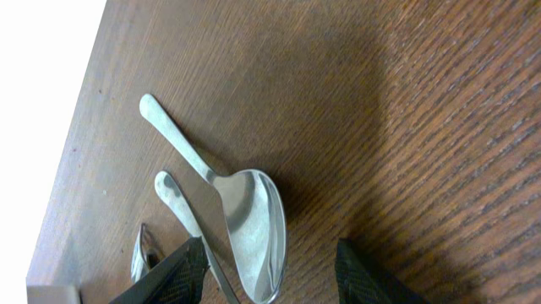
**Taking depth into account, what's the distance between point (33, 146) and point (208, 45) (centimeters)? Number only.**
38.5

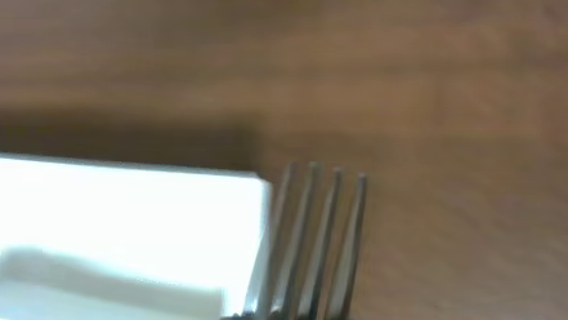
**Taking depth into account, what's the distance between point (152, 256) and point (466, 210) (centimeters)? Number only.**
22.2

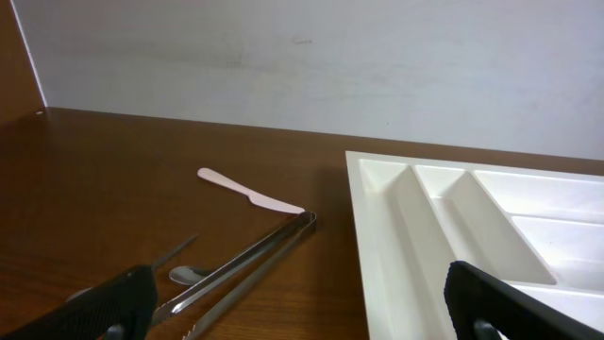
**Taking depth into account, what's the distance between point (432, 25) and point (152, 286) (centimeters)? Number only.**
58.6

